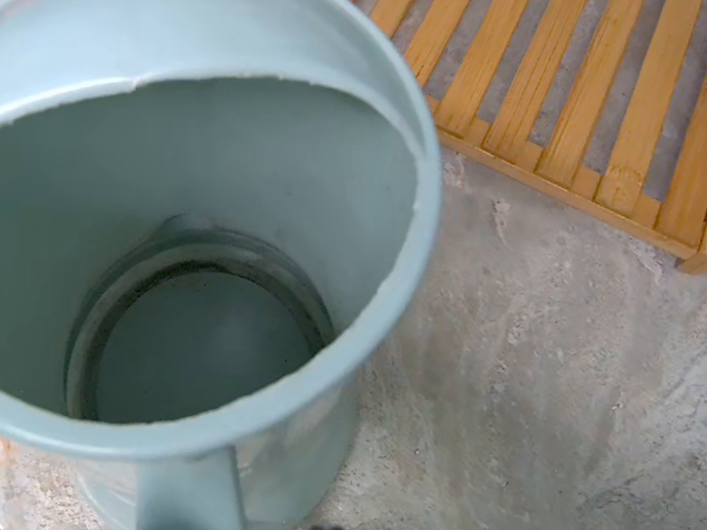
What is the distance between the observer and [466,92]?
0.374m

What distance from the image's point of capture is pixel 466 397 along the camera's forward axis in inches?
13.08

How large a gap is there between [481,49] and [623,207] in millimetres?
115

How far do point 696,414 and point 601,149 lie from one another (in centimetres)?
13.8

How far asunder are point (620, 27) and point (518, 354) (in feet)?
0.662

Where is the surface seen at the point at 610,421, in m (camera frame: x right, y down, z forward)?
(0.119, 0.069, 0.344)

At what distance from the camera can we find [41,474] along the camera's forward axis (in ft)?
0.895

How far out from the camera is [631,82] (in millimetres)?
412

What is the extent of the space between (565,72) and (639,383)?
0.569 feet

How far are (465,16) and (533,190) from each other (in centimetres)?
11.9

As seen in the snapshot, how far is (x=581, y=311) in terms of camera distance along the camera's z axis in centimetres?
36.2

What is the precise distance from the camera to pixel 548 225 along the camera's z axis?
1.234ft

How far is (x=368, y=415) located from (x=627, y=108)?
235 millimetres

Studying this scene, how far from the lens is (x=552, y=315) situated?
35.7 cm

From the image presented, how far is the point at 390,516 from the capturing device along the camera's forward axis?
0.998 feet

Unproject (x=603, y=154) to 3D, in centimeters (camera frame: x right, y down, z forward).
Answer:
(13.7, -6.2, 39.0)

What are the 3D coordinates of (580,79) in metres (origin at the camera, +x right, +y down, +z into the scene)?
(0.126, -0.103, 0.389)

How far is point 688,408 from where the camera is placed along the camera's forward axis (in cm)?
35.4
